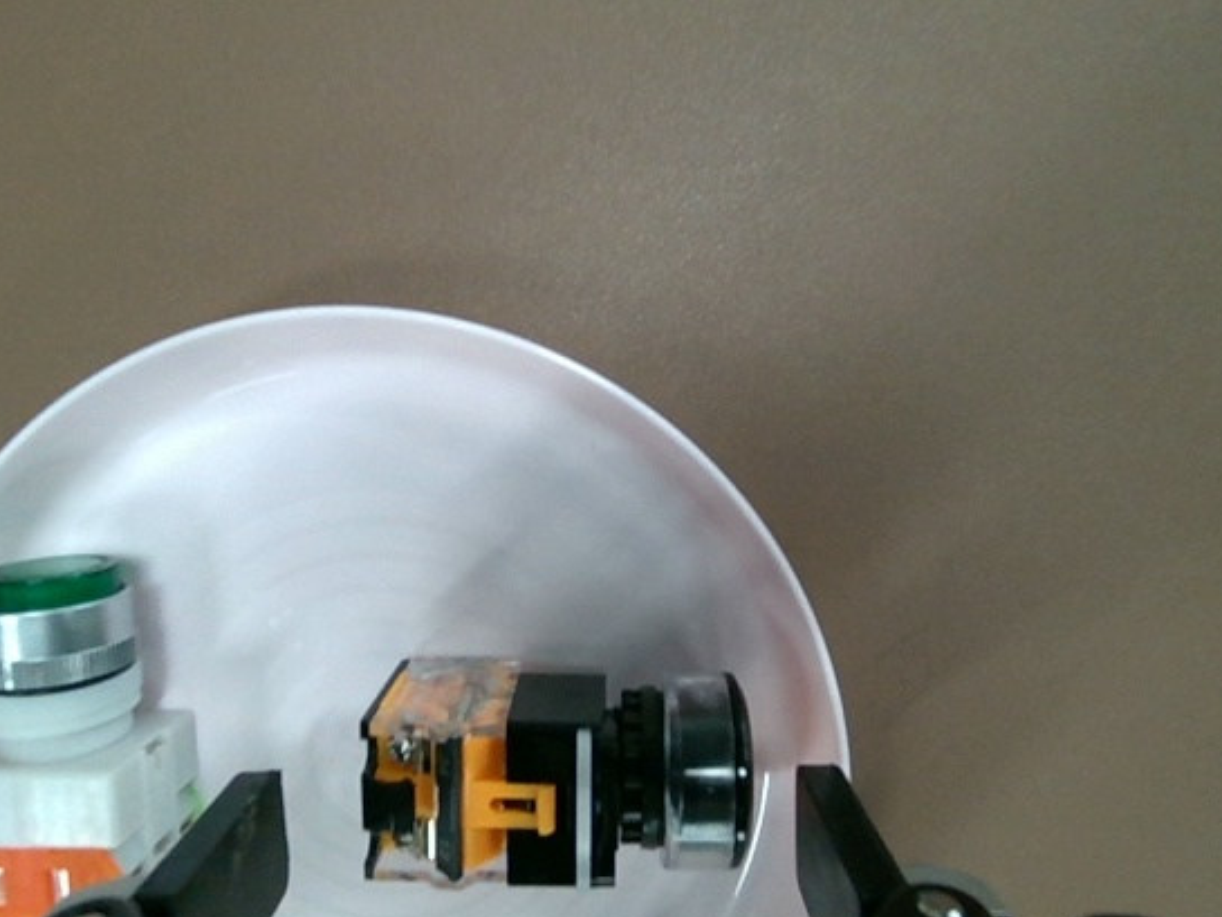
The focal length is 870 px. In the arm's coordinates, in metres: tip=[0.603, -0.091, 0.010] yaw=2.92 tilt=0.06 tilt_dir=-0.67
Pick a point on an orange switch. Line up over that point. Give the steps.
Orange switch: at (548, 779)
Spot straight below the gripper: (539, 783)
Offset right in the picture ≈ 0.003 m
Offset up in the picture ≈ 0.007 m
Picture right, in the arm's axes = (cos(yaw), sin(yaw)) = (cos(2.92), sin(2.92)) = (-0.976, 0.220)
Picture up, in the arm's axes = (-sin(yaw), cos(yaw)) = (-0.220, -0.976)
Move = offset right × picture right + offset up × picture up = 0.003 × (-0.976, 0.220) + 0.007 × (-0.220, -0.976) = (-0.004, -0.006) m
Goal = tip + move = (0.603, -0.091) + (-0.004, -0.006) = (0.599, -0.097) m
Distance to move = √((-0.004)² + (-0.006)²) = 0.007 m
Already lined up (within 0.02 m)? 0.007 < 0.02, so yes
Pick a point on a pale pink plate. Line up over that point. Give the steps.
Pale pink plate: at (615, 409)
Spot straight below the gripper: (539, 783)
Offset right in the picture ≈ 0.014 m
Offset up in the picture ≈ 0.071 m
Picture right, in the arm's axes = (cos(yaw), sin(yaw)) = (cos(2.92), sin(2.92)) = (-0.976, 0.220)
Picture up, in the arm's axes = (-sin(yaw), cos(yaw)) = (-0.220, -0.976)
Move = offset right × picture right + offset up × picture up = 0.014 × (-0.976, 0.220) + 0.071 × (-0.220, -0.976) = (-0.029, -0.066) m
Goal = tip + move = (0.603, -0.091) + (-0.029, -0.066) = (0.574, -0.157) m
Distance to move = √((-0.029)² + (-0.066)²) = 0.072 m
Already lined up (within 0.02 m)? 0.072 ≥ 0.02, so no
